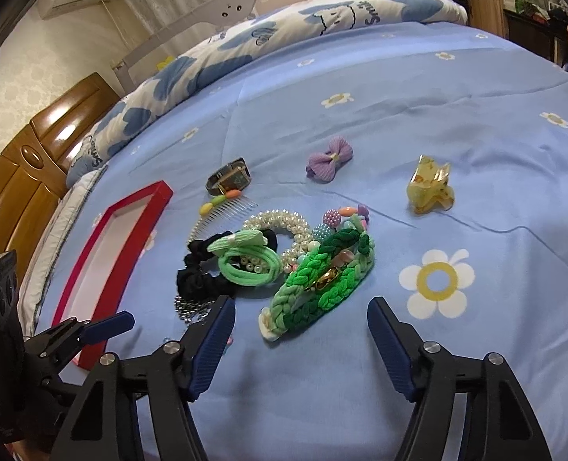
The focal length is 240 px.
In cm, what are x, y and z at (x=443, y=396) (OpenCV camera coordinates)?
(4.5, 4.8, 4.5)

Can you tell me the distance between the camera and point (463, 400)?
0.227 feet

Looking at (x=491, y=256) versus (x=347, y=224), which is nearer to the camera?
(x=491, y=256)

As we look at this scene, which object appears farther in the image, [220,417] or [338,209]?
[338,209]

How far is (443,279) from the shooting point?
116 millimetres

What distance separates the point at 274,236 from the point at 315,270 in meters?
0.060

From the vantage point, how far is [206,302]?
0.595 ft

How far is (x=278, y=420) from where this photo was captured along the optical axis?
0.104m

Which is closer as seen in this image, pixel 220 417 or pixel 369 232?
pixel 220 417

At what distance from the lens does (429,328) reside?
10.4 cm

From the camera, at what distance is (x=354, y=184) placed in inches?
7.88

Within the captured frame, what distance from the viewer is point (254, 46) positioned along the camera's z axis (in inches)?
25.97

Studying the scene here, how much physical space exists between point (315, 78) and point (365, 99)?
6.85 inches

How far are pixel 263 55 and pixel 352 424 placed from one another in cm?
93.0

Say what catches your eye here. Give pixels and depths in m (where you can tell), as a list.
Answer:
- purple bow [329,160]: 0.215 m
- blue flowered bedsheet [490,187]: 0.136 m
- green braided bracelet [322,285]
- square-faced watch [229,179]: 0.265 m
- clear comb [227,207]

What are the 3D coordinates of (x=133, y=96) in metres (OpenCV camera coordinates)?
(-0.694, -0.609, 0.805)

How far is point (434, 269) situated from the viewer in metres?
0.123

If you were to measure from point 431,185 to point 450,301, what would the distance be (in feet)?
0.259
